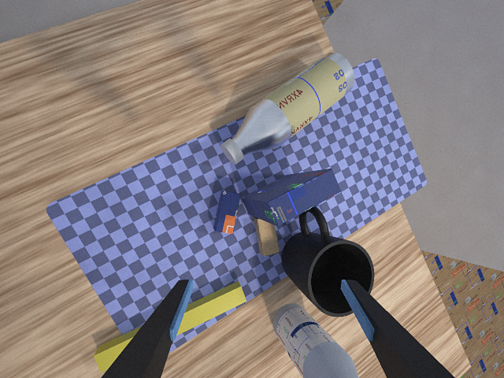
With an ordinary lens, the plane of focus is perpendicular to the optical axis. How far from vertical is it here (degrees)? 75°
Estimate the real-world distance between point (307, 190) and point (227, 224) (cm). 11.8 centimetres
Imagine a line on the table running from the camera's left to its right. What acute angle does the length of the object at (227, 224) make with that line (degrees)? 78°
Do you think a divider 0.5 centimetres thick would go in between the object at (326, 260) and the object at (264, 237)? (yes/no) yes
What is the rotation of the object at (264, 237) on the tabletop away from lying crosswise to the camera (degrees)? 79°
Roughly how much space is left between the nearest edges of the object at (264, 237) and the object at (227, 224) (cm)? 2.9 centimetres
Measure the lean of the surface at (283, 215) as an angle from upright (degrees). 90°
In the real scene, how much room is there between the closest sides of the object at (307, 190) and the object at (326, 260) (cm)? 1.3 centimetres
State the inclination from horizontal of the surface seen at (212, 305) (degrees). 1°
